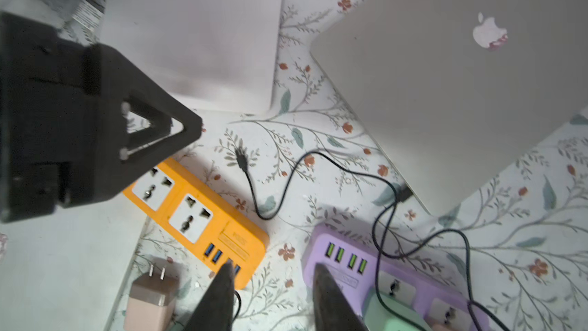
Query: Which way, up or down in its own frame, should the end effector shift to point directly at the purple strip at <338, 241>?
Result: down
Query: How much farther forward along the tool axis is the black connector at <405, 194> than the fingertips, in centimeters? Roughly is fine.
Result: 13 cm
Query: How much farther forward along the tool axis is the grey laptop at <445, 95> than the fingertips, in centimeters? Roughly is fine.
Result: 17 cm
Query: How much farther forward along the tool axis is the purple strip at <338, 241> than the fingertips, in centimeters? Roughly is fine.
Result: 9 cm
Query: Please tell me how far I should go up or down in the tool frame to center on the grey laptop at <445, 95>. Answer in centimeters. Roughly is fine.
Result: up: 3 cm
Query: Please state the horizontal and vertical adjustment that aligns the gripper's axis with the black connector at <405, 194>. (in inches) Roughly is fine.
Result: right: 5 in, down: 2 in
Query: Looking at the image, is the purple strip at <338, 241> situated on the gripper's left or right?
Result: right
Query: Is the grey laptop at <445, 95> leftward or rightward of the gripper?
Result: right
